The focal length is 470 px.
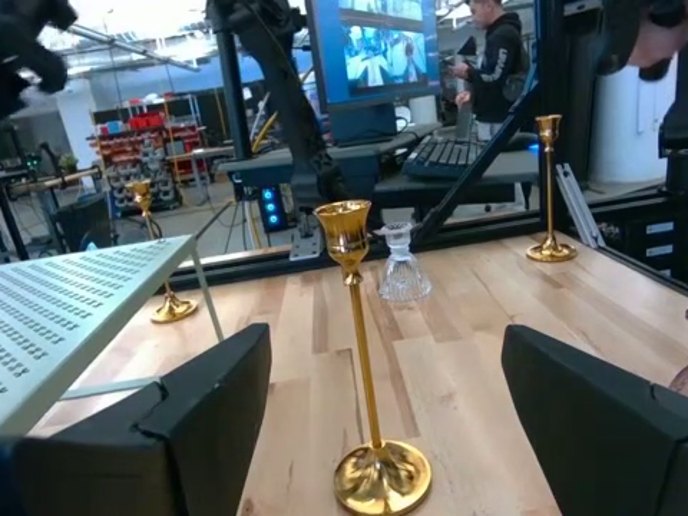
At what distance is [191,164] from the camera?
3.752 metres

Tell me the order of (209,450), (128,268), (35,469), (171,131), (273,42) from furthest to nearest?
(171,131) → (273,42) → (128,268) → (209,450) → (35,469)

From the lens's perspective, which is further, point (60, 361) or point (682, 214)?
point (682, 214)

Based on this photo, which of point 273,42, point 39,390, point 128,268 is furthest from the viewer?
point 273,42

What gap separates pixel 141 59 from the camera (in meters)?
3.578

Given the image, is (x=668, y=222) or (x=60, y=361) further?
(x=668, y=222)

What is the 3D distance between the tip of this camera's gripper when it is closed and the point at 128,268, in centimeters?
25.3

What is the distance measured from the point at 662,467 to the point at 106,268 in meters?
0.328

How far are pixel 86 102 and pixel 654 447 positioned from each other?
4253mm

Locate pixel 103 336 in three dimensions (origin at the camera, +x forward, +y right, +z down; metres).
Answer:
(0.225, -0.117, 0.038)

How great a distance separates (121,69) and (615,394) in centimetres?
419.4

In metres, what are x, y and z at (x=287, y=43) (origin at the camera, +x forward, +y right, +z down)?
(0.649, -0.079, -0.299)

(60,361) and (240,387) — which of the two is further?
(60,361)

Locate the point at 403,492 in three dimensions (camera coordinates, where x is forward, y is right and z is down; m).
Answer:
(0.275, 0.036, 0.140)

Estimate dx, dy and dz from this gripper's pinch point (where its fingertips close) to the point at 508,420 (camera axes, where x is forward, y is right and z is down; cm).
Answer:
(22.8, 11.0, 9.9)

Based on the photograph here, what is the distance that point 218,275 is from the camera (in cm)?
68.2

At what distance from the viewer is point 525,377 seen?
95 millimetres

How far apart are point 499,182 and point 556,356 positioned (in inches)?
28.39

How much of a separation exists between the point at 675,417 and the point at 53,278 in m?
0.347

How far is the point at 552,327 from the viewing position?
43.4 cm

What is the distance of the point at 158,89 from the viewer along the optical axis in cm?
365.9

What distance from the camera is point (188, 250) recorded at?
362 mm

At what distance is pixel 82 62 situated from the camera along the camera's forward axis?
3517 millimetres

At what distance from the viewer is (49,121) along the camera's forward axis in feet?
11.511

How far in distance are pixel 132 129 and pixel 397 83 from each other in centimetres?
310.3

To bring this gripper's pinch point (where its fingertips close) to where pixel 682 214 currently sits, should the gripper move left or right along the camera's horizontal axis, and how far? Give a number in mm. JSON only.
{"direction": "right", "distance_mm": 473}

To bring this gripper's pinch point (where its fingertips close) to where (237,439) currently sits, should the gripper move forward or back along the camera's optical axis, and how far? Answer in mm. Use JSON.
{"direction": "back", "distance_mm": 26}
